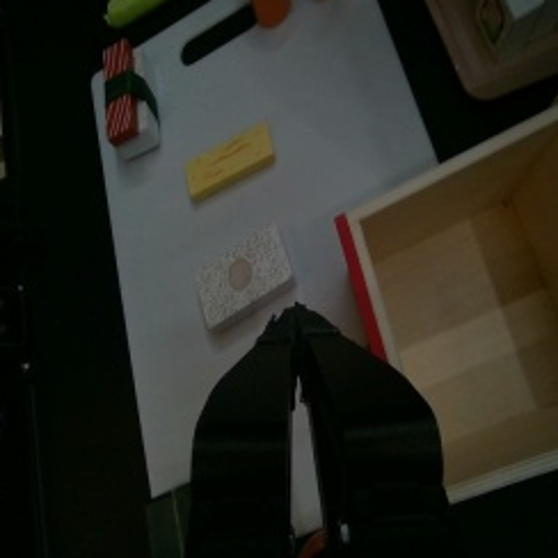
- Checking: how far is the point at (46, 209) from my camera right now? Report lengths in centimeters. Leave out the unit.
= 35.3
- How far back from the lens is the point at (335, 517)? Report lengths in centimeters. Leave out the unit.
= 10.0
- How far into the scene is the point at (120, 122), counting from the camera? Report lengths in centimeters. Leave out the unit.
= 30.4
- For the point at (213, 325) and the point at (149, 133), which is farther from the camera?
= point at (149, 133)
